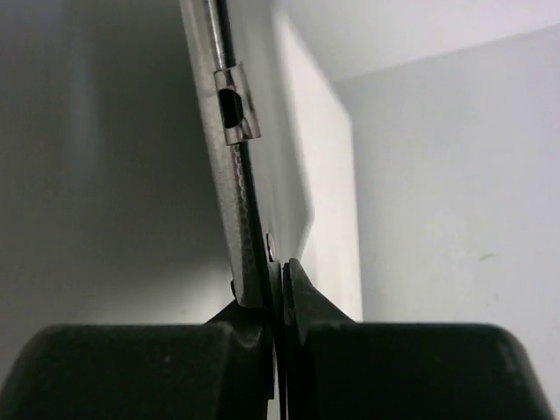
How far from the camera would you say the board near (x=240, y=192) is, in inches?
Maybe 3.1 in.
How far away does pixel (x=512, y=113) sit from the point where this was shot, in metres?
It's 0.568 m away.
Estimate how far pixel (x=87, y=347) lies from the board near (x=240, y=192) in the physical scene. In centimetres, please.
I get 4.9 cm.
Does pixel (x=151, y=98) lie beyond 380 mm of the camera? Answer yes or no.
No
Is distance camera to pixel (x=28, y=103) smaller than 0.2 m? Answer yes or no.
Yes
